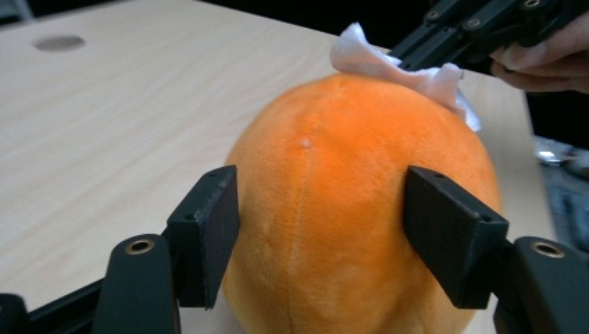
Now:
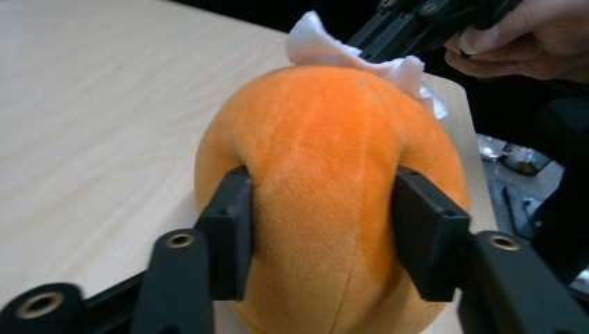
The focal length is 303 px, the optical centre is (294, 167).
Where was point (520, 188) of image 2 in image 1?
[585, 196]
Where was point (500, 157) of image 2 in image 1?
[564, 162]
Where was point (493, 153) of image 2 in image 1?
[556, 158]
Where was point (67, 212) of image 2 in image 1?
[147, 200]
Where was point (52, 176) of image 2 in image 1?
[134, 168]
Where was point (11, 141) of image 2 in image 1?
[102, 137]
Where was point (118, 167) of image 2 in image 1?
[187, 163]
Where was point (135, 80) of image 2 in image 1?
[197, 82]
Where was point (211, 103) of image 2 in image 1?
[265, 105]
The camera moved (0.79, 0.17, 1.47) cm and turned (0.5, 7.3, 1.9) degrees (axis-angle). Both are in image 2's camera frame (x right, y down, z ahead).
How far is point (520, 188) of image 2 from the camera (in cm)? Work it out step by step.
In image 1: (585, 196)
Lens distortion: small
With the camera's turn undone = (585, 196) rotated by (-0.5, -7.3, -1.9) degrees = (519, 187)
Shift in x = 519 - 520 = -1 px, too small to triangulate
Depth by eye ≈ 135.4 cm
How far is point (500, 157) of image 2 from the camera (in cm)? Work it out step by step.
In image 1: (564, 162)
Lens distortion: small
With the camera's turn undone = (564, 162) rotated by (-0.5, -7.3, -1.9) degrees = (501, 158)
Shift in x = 501 - 500 = 1 px, too small to triangulate
Depth by eye ≈ 151.3 cm
